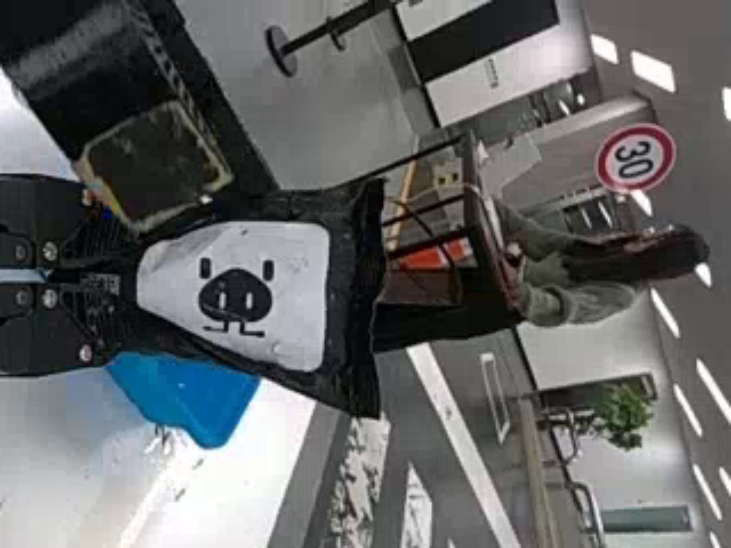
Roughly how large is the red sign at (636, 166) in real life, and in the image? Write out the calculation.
Physical size ~ 41.6 cm
Opposite edges: (636, 124), (636, 190)
Size in the image = 190 - 124 = 66 px
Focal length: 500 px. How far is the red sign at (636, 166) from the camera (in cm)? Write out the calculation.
Distance from the camera = focal length * physical size / size in the image = 500 * 41.6 / 66 = 315.2 cm
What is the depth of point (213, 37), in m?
2.339
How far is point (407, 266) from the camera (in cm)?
218.3
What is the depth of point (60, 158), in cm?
43.8
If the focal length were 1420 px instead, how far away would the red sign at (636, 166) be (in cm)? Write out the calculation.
Distance from the camera = focal length * physical size / size in the image = 1420 * 41.6 / 66 = 895.0 cm
